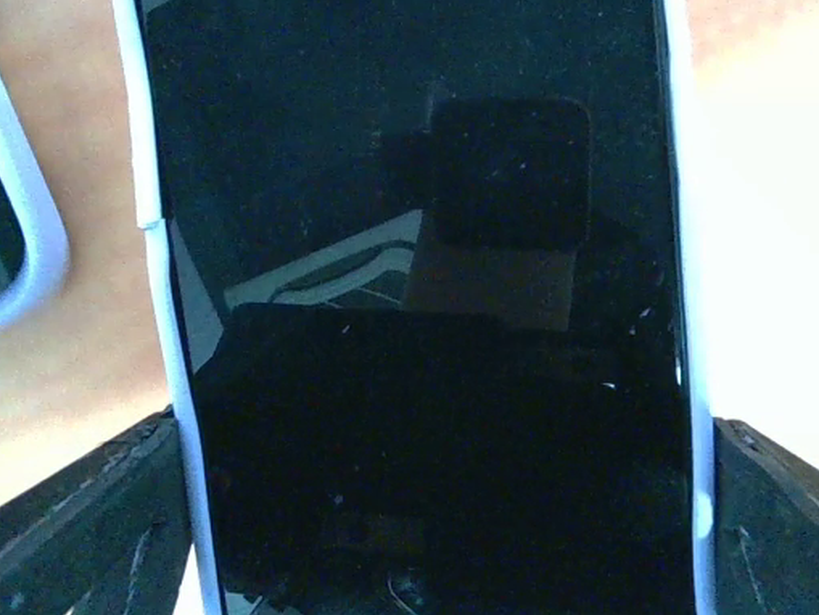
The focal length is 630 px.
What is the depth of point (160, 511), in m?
0.075
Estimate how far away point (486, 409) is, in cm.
8.4
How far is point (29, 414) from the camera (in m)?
0.136
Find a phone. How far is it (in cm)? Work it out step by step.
Position in the image: (407, 65)
Opposite edges: (148, 248), (679, 217)
Size in pixels = √((679 − 148)² + (248 − 217)²) = 532 px
Real size ≈ 7.1 cm
Depth = focal length × real size ÷ size in pixels = 630 × 7.1 ÷ 532 = 8.4 cm
